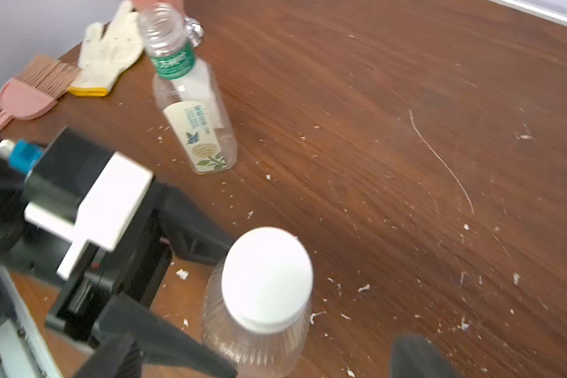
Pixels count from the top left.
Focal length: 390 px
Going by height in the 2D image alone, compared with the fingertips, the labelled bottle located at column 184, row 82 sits higher.
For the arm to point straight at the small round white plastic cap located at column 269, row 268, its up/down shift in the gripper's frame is 1.1 in down.
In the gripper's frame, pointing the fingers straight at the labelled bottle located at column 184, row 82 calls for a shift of 2.6 in left and 1.6 in down.
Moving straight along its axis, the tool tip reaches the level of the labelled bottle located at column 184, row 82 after 11.9 in.
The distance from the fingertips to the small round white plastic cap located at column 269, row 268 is 2.5 in.
